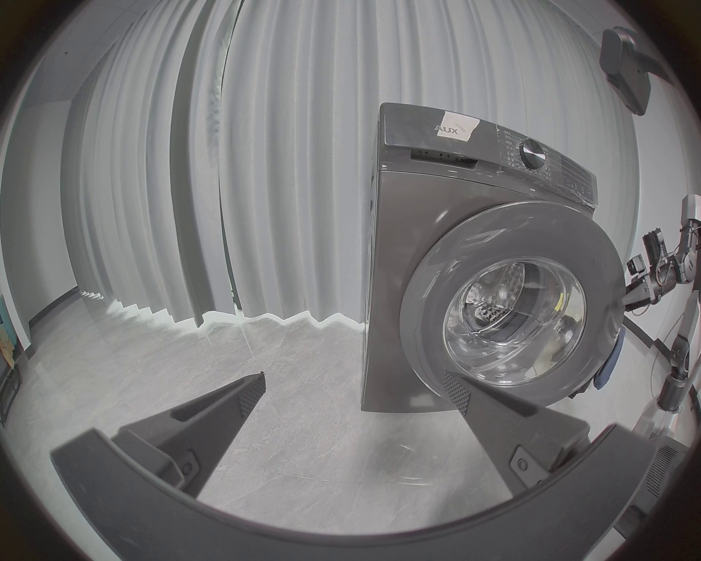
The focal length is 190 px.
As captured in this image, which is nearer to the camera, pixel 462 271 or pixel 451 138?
pixel 451 138

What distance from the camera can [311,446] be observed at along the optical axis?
0.46 metres

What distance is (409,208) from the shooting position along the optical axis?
310 millimetres

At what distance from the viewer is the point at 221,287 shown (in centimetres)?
96.7

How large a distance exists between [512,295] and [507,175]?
0.36 m

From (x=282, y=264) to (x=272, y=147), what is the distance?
22.72 inches

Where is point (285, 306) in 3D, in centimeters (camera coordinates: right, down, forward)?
(-36.2, 15.4, 104.2)

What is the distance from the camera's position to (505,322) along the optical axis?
0.45 m

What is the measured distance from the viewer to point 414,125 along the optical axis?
246 mm

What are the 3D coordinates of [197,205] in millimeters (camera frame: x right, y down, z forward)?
(-795, -385, 788)

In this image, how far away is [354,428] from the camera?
20.74 inches

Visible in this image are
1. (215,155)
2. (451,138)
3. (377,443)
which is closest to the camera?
(451,138)

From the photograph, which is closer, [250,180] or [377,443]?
[377,443]

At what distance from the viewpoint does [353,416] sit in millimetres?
571

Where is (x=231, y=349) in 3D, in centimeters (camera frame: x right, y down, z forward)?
(-58.5, 34.8, 81.7)

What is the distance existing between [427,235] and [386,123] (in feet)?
0.67

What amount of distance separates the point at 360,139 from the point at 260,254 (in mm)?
725

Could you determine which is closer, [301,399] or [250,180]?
[301,399]

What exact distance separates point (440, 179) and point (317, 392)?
29.91 inches

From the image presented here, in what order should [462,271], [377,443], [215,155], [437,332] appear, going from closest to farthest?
1. [462,271]
2. [437,332]
3. [377,443]
4. [215,155]

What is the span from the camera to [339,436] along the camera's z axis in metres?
0.50

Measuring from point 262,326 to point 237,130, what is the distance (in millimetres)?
1031

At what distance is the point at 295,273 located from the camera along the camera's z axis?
996 mm
